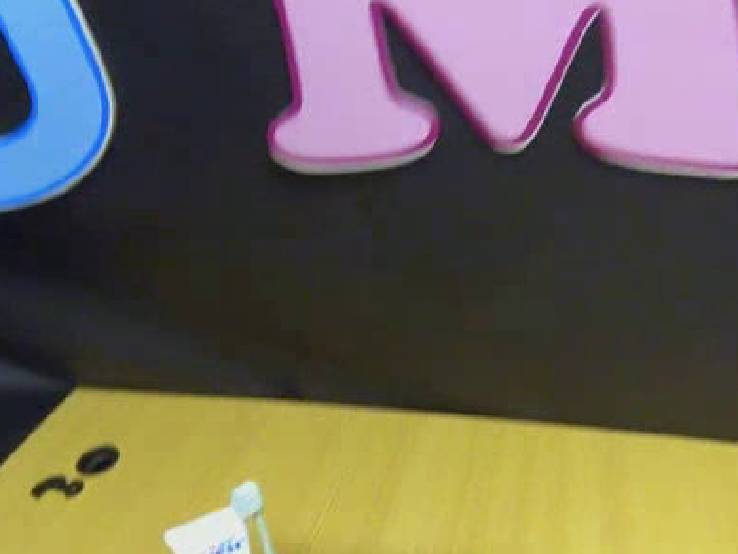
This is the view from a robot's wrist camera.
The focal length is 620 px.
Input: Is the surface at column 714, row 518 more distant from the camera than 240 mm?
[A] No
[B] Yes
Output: [B] Yes
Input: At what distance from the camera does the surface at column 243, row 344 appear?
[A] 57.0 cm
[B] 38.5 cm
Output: [A] 57.0 cm
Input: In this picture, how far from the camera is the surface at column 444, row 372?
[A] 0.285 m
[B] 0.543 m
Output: [B] 0.543 m
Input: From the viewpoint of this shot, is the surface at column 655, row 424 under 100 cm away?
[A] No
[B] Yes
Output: [B] Yes
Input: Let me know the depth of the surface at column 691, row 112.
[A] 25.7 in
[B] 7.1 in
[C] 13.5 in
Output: [C] 13.5 in
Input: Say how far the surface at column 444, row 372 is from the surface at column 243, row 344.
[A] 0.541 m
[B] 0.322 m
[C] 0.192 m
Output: [C] 0.192 m
